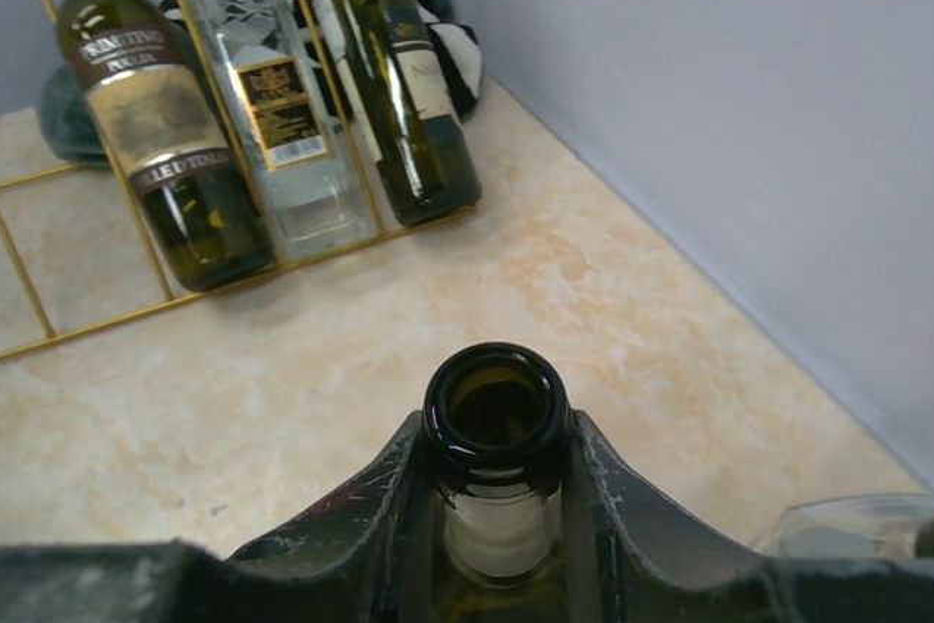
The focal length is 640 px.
**Determine the axial distance between the fingertips and the wine bottle at (157,122). Answer in millimetres. Just the number.**
302

**How far do the arm's fingertips sit from the green bottle at (368,18), in millimetres? Just the number.**
410

**In order to align with the wine bottle at (157,122), should the arm translate left or right?**
left

